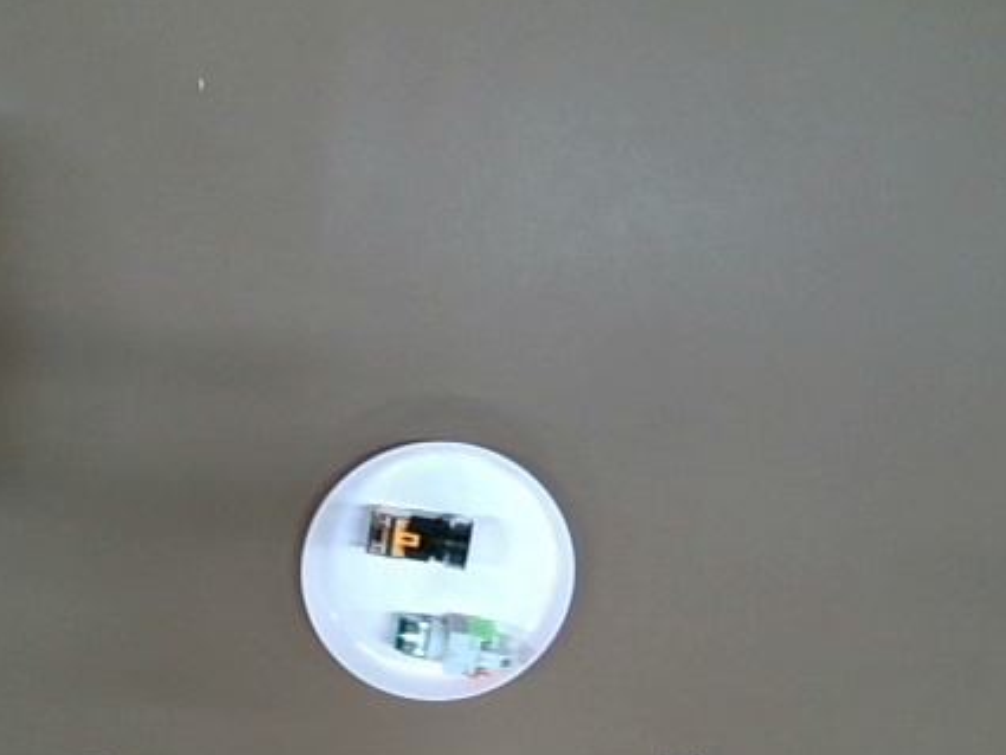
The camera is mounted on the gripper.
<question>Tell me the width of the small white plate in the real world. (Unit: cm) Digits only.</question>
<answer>18.5</answer>
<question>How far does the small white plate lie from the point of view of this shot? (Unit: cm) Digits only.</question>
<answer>63.6</answer>
